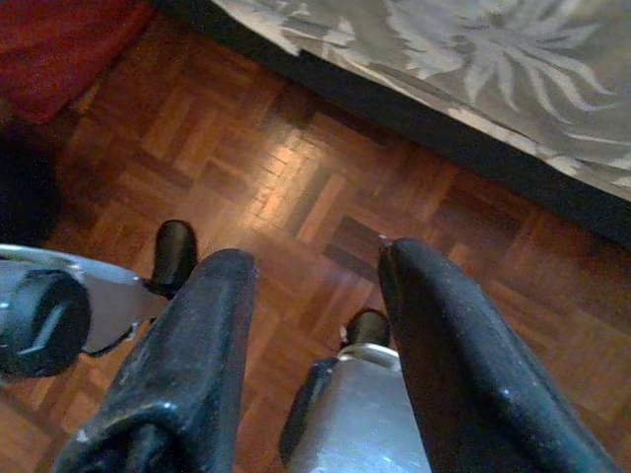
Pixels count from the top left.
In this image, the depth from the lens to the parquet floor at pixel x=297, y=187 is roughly 68 cm.
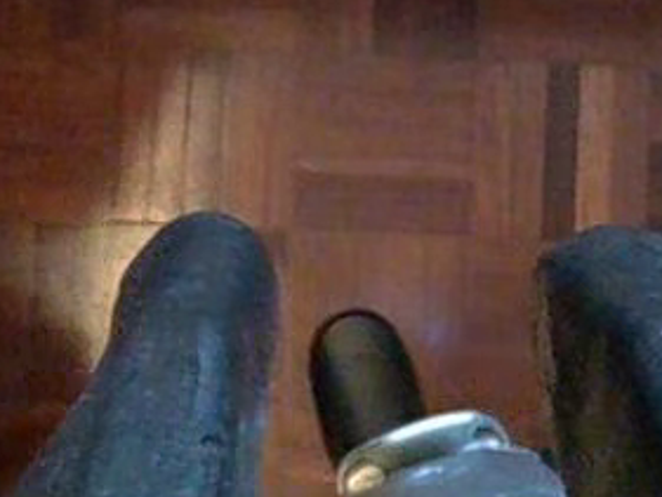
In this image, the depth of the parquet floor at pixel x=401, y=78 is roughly 67 cm.
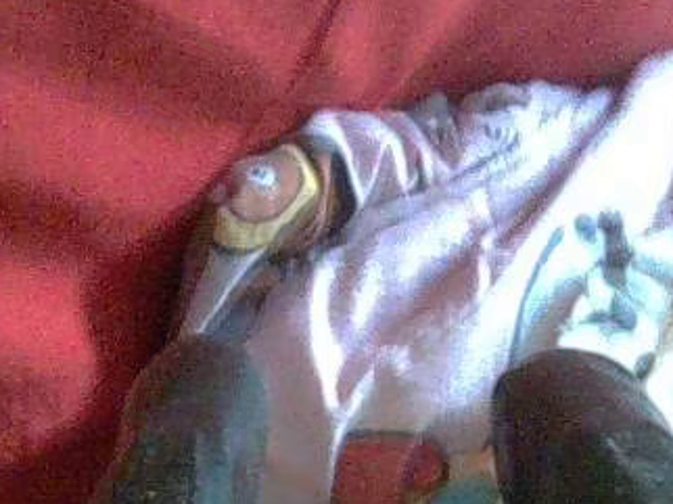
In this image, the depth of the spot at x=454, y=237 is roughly 42 cm.
